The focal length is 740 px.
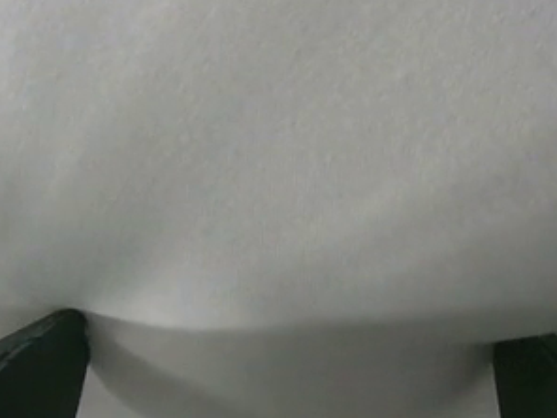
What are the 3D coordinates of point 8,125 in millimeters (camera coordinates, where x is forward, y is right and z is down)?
(117, -42, -13)

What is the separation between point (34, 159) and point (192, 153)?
1.03 inches

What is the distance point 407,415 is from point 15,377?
7.6 cm

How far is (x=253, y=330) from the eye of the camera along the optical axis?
13.1cm

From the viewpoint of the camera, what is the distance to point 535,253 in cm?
11.1

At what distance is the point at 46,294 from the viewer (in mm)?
138

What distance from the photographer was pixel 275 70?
0.347 feet

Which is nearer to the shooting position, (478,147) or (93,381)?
(478,147)

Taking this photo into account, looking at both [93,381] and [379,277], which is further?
[93,381]

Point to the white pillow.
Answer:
(298, 38)

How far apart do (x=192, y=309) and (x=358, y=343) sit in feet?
0.098

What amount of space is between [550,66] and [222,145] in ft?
0.158

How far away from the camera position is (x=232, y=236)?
12.0 centimetres

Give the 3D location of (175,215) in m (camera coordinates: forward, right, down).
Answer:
(0.121, -0.016, 0.001)

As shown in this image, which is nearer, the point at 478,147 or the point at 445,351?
the point at 478,147

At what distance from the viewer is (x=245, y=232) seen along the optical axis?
119 mm

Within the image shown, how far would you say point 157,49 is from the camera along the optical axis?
0.106 meters

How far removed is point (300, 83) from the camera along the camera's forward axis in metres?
0.106
